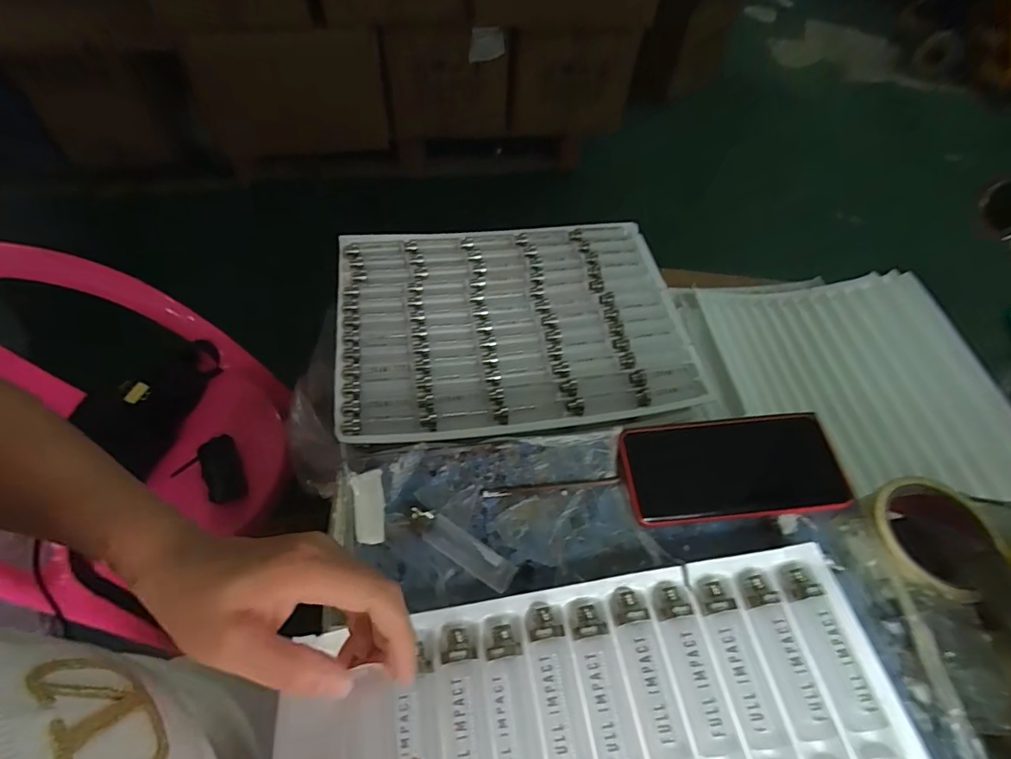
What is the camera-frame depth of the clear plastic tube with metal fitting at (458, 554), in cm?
35.4
